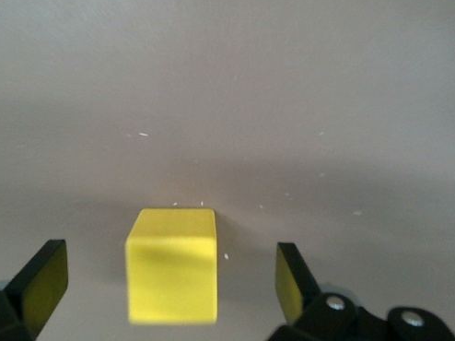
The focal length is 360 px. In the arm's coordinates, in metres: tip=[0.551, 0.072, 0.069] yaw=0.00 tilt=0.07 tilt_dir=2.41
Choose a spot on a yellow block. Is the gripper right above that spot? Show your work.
Yellow block: pixel (170, 248)
Where the gripper would land: (186, 205)
Error right in the image ≈ -0.006 m
Error up in the image ≈ -0.012 m
Image right, in the arm's axes = (cos(yaw), sin(yaw)) = (cos(0.00), sin(0.00)) = (1.000, 0.000)
Image up, in the arm's axes = (-sin(yaw), cos(yaw)) = (0.000, 1.000)
Move = error right × image right + error up × image up = -0.006 × (1.000, 0.000) + (-0.012) × (0.000, 1.000) = (-0.006, -0.012) m
Goal = tip + move = (0.551, 0.072) + (-0.006, -0.012) = (0.545, 0.060) m
Length of the move = √((-0.006)² + (-0.012)²) = 0.013 m
Lined up (within 0.02 m)? 0.013 < 0.02, so yes
